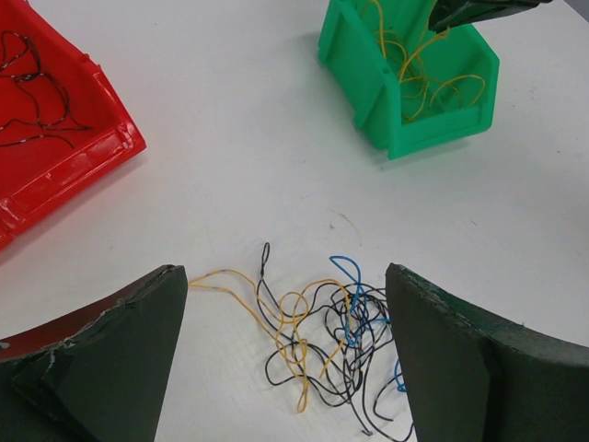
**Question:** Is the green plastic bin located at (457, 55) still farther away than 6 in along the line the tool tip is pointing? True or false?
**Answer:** true

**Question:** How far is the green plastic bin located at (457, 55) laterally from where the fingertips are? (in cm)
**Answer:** Maybe 17.3 cm right.

